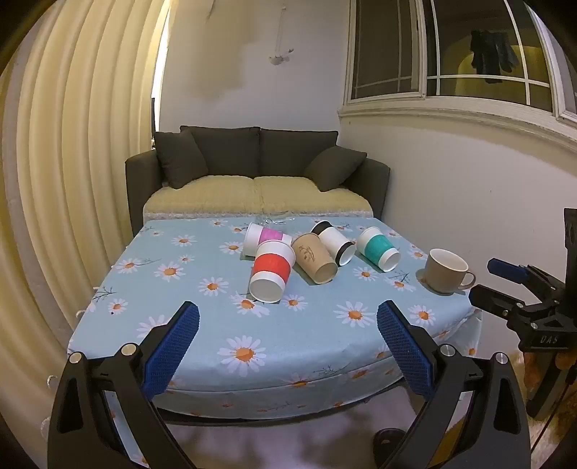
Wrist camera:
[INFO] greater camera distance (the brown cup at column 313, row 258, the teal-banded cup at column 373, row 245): The teal-banded cup.
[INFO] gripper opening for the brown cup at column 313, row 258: 0.057 m.
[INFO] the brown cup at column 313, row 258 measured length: 0.103 m.
